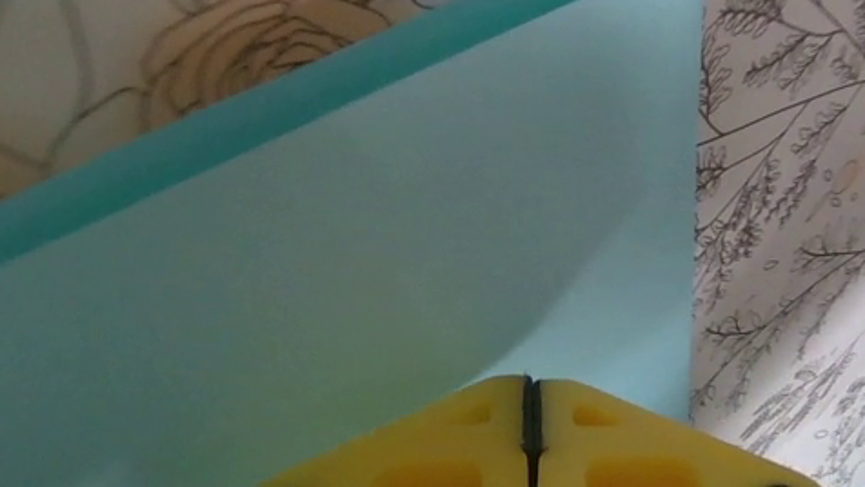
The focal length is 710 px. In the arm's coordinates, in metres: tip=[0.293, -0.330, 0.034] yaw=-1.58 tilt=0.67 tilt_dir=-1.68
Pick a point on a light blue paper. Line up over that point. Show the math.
Light blue paper: pixel (449, 206)
Where the gripper would land: (496, 377)
Offset right in the picture ≈ -0.006 m
Offset up in the picture ≈ 0.033 m
Picture right, in the arm's axes = (cos(yaw), sin(yaw)) = (cos(-1.58), sin(-1.58)) = (-0.009, -1.000)
Picture up, in the arm's axes = (-sin(yaw), cos(yaw)) = (1.000, -0.009)
Move = offset right × picture right + offset up × picture up = -0.006 × (-0.009, -1.000) + 0.033 × (1.000, -0.009) = (0.033, 0.006) m
New position = tip + move = (0.293, -0.330) + (0.033, 0.006) = (0.326, -0.324) m
Distance to move = √(0.033² + 0.006²) = 0.034 m
Already lined up (within 0.02 m)? 0.034 ≥ 0.02, so no
